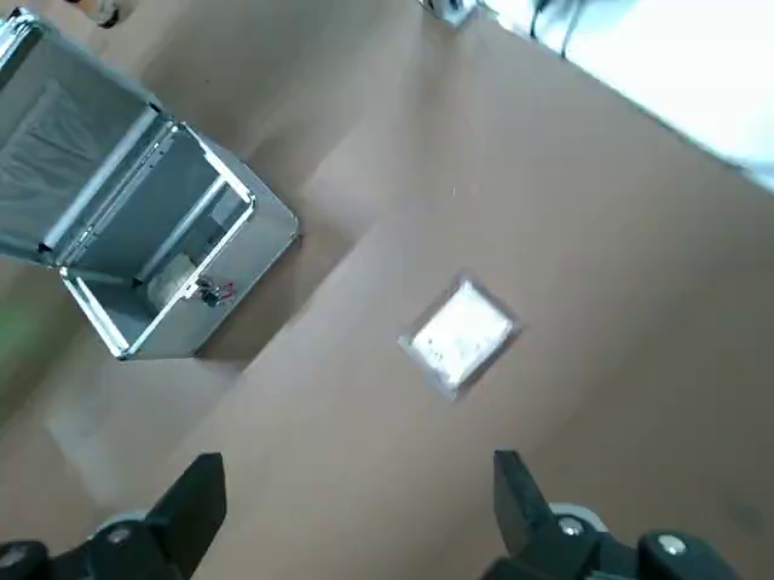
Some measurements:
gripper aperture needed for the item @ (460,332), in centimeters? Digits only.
11.3
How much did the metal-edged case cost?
Can't tell from the photo.
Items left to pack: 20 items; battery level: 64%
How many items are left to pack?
There are 20 items left to pack.
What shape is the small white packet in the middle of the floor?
It is roughly rectangular.
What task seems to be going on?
It looks like a gripper is picking up items to pack into a case, though the photo alone can't confirm it.
